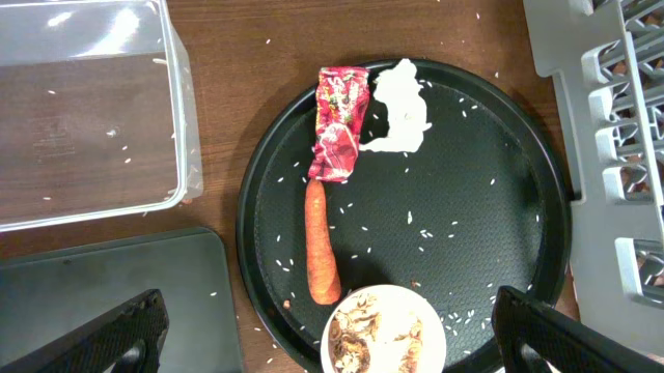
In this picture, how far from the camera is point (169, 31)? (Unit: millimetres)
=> About 270 mm from the camera.
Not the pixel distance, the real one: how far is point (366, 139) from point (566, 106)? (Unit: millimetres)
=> ~225 mm
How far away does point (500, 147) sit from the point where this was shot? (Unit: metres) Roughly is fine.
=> Depth: 0.39 m.
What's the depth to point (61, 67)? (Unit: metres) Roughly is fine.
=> It's roughly 0.35 m from the lens.
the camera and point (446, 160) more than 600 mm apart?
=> No.
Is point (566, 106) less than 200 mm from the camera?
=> No.
